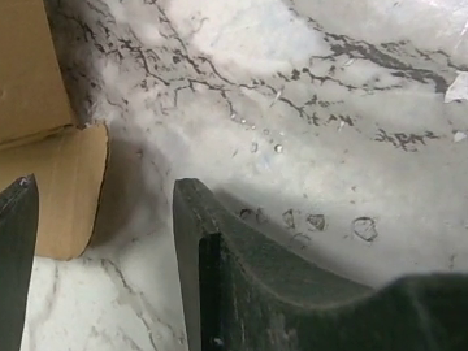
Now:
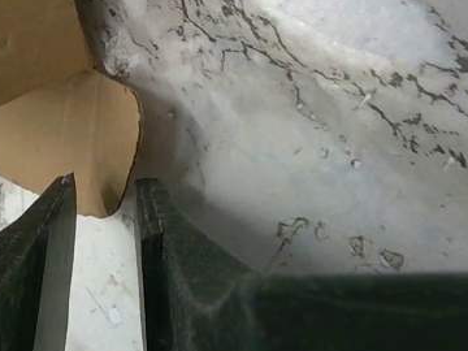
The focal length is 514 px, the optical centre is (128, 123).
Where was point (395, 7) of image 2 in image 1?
[287, 24]
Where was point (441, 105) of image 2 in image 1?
[327, 84]
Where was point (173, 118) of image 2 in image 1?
[141, 157]
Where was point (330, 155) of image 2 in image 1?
[259, 147]
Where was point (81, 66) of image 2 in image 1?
[65, 121]
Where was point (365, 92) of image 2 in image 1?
[277, 91]
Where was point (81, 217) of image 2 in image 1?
[66, 276]
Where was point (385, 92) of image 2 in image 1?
[290, 86]
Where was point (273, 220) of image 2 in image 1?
hidden
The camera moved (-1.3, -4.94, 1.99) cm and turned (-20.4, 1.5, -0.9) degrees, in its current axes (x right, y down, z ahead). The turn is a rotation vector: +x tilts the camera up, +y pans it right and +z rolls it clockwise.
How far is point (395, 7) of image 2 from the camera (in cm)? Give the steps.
Match in image 1: (287, 24)
Lens distortion: small
Without the rotation = (287, 24) rotated by (20.4, -1.5, 0.9) degrees = (298, -185)
Disparity in y = -185 − 7 = -192 px
Pixels from centre = -185 − 123 = -308 px
Depth = (focal length × move down − pixels from centre × move ahead) / disparity = (514 × (-4.94) − (-308) × 1.99) / (-192) = (-2539.16 − (-612.92)) / (-192) = -1926.24 / (-192) = 10.0 cm
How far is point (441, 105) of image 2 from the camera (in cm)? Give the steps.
Match in image 1: (327, 84)
Lens distortion: small
Without the rotation = (327, 84) rotated by (20.4, -1.5, 0.9) degrees = (332, -109)
Disparity in y = -109 − 105 = -214 px
Pixels from centre = -109 − 123 = -232 px
Depth = (focal length × move down − pixels from centre × move ahead) / disparity = (514 × (-4.94) − (-232) × 1.99) / (-214) = (-2539.16 − (-461.68)) / (-214) = -2077.48 / (-214) = 9.7 cm
